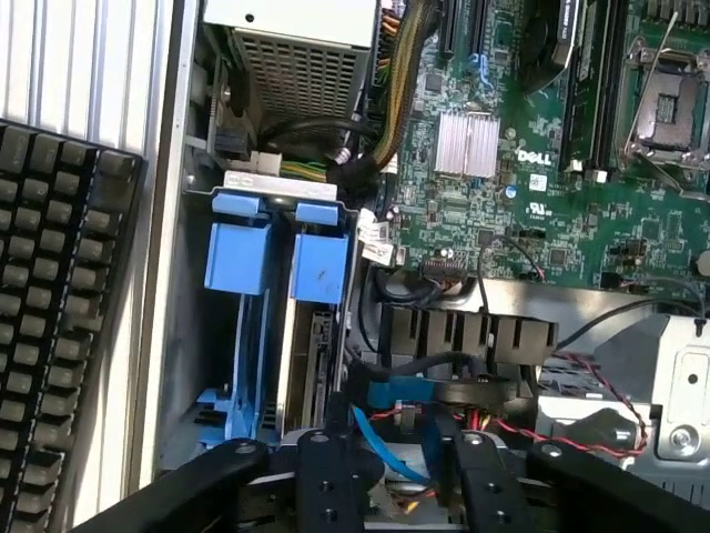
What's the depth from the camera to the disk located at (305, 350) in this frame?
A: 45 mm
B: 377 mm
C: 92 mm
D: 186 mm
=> D: 186 mm
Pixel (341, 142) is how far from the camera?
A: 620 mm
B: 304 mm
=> B: 304 mm
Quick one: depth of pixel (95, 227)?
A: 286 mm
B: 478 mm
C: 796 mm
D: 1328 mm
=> A: 286 mm
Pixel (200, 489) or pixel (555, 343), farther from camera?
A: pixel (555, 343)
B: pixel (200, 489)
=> A: pixel (555, 343)
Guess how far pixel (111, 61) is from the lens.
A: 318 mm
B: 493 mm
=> A: 318 mm
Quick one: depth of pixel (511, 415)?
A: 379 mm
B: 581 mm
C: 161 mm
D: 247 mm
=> D: 247 mm
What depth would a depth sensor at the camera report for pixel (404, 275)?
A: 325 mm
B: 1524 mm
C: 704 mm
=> A: 325 mm
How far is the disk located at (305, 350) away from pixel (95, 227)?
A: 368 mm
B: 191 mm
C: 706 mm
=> B: 191 mm
